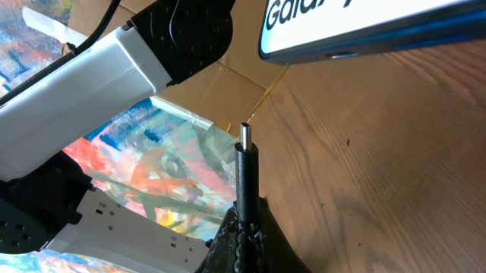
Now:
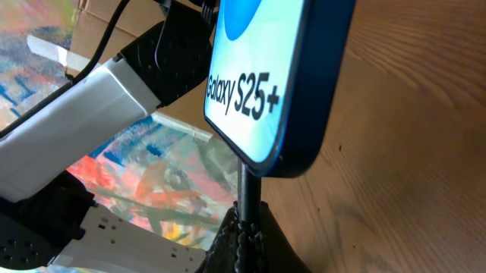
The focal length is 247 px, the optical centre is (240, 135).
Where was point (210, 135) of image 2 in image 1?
[210, 123]
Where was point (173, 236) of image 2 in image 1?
[167, 223]
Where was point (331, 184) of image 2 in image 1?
[337, 179]
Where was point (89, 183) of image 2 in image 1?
[85, 166]
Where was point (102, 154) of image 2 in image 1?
[98, 137]
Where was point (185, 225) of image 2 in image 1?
[180, 213]
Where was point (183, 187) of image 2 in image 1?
[180, 175]
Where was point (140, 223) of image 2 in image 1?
[135, 208]
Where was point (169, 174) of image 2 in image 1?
[166, 160]
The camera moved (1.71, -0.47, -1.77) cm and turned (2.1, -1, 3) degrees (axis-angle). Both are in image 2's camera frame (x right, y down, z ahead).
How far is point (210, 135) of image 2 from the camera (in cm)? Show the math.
In image 1: (210, 123)
Lens distortion: small
Corrected for the turn = (210, 123) rotated by (-2.1, 1, -3) degrees = (214, 134)
Parallax in x = 214 - 210 = 4 px, too small to triangulate
Depth ~ 93.8 cm
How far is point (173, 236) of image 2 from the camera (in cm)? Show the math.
In image 1: (167, 223)
Lens distortion: small
Corrected for the turn = (167, 223) rotated by (-2.1, 1, -3) degrees = (176, 237)
Parallax in x = 176 - 173 = 3 px, too small to triangulate
Depth ~ 124.2 cm
